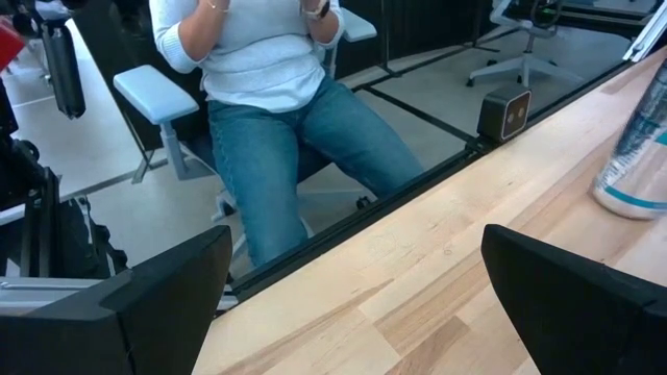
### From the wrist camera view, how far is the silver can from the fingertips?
26.3 centimetres.

